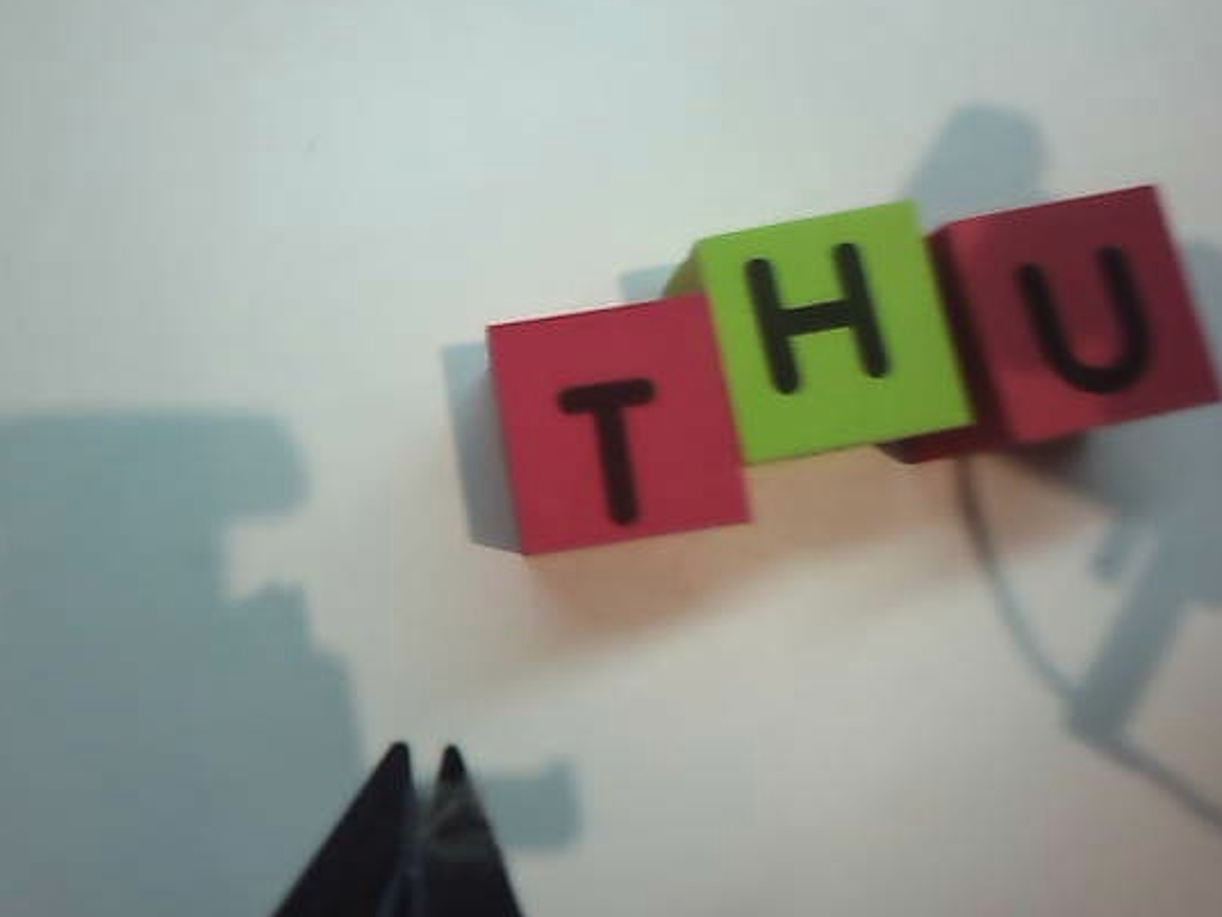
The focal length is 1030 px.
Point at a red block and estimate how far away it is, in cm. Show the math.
Pixel: (622, 444)
Edges: (600, 311), (635, 536)
Size in pixels = √((635 - 600)² + (536 - 311)²) = 228 px
Physical size ≈ 5.1 cm
Distance = focal length · physical size / size in pixels = 1030 · 5.1 / 228 = 23.0 cm
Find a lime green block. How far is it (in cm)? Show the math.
Pixel: (834, 342)
Edges: (793, 220), (838, 446)
Size in pixels = √((838 - 793)² + (446 - 220)²) = 230 px
Physical size ≈ 5.3 cm
Distance = focal length · physical size / size in pixels = 1030 · 5.3 / 230 = 23.7 cm
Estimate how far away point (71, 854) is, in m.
0.26
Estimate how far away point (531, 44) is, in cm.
30.0
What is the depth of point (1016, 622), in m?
0.27
